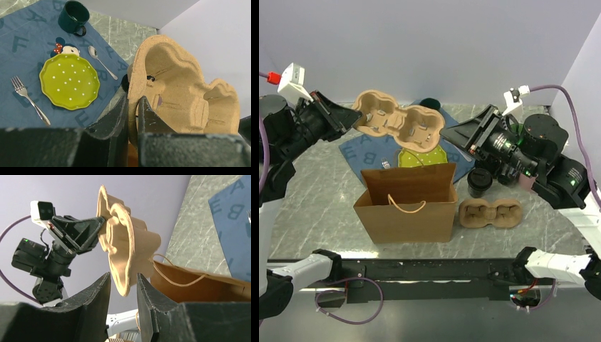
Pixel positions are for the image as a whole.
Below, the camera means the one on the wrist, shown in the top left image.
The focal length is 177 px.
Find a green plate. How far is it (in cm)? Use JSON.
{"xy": [69, 81], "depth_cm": 58.9}
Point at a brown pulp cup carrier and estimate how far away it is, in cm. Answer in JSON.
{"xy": [179, 90], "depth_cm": 20.2}
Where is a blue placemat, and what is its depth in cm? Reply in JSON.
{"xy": [26, 44], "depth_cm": 54.3}
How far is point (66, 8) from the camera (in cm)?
62.1
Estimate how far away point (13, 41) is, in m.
0.522
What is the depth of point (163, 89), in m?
0.209
